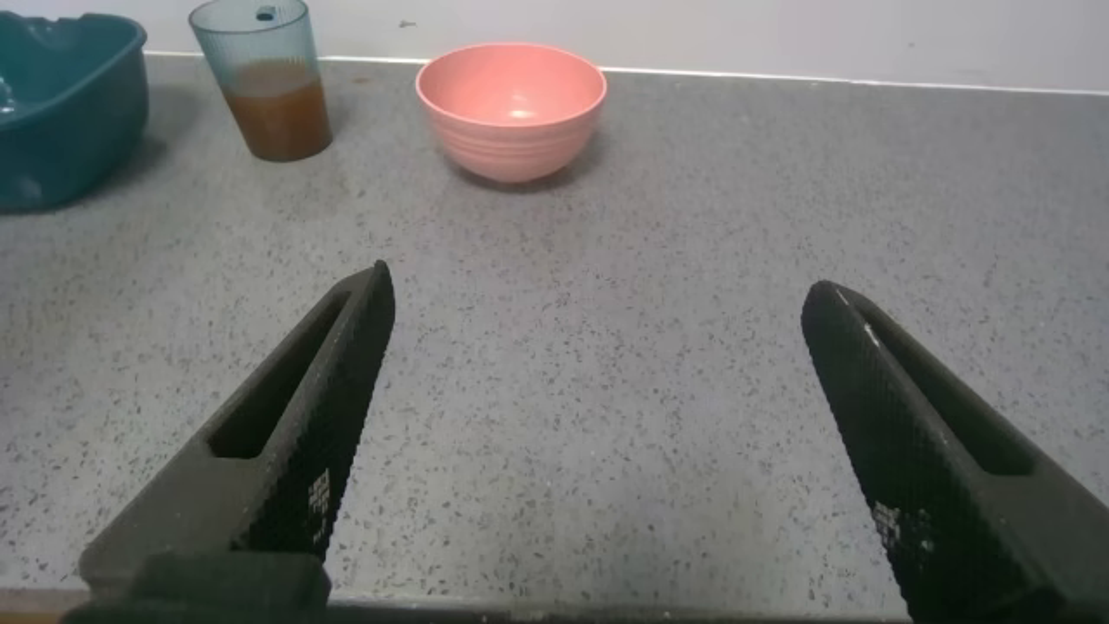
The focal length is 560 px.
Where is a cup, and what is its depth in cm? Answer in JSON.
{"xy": [262, 77], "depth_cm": 42.2}
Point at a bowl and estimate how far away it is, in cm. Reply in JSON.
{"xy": [512, 106], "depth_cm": 50.4}
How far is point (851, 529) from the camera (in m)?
0.27
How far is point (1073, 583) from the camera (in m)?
0.06
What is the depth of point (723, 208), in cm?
45.0
